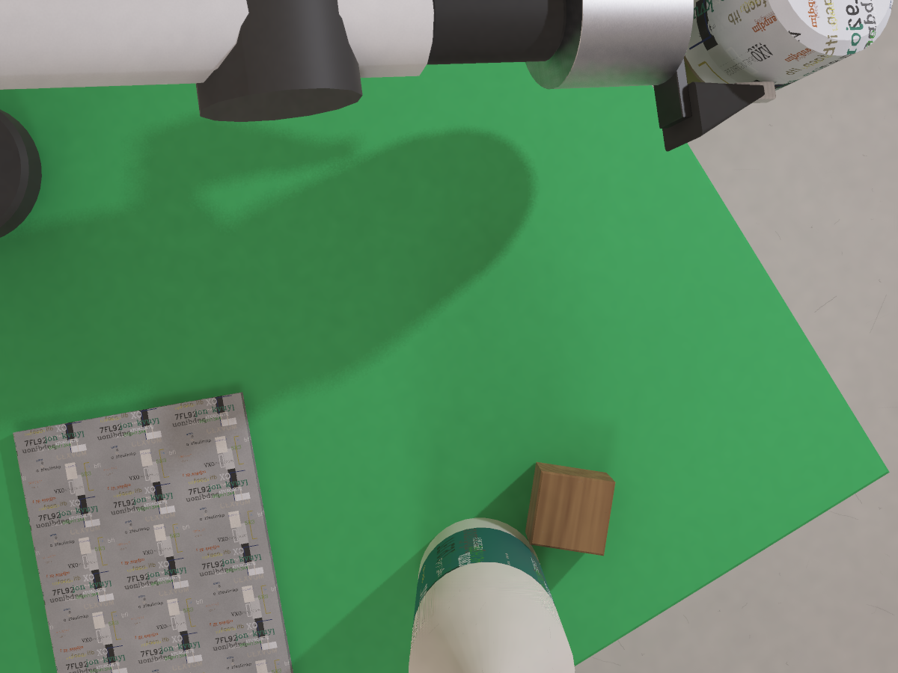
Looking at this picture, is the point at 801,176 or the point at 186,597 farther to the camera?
the point at 801,176

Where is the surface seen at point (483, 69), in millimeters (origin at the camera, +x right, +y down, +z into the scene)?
(25, -189, 881)

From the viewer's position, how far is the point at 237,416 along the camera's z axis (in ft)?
2.88

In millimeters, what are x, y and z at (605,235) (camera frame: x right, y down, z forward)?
(111, -72, 884)

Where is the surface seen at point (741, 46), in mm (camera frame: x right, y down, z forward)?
(152, -151, 649)

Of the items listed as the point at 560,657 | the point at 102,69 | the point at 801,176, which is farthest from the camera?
the point at 801,176

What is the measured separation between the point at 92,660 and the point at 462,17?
54.6cm

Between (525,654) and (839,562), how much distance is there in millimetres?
1144

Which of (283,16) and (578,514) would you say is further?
(578,514)

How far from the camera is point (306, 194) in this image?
0.88 m

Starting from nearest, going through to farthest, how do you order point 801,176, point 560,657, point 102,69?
point 102,69, point 560,657, point 801,176

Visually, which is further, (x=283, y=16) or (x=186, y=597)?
(x=186, y=597)

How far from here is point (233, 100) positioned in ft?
1.80

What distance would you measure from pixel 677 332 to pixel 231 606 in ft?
1.22

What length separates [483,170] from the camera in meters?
0.88

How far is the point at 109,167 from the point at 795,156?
103.5 centimetres

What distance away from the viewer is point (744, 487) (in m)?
0.89

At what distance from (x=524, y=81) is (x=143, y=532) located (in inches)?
16.45

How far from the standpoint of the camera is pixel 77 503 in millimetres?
878

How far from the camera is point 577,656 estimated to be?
2.923 ft

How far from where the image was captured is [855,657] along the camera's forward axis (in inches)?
65.14

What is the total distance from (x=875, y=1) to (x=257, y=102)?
12.44 inches

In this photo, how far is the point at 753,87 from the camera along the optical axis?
25.79 inches
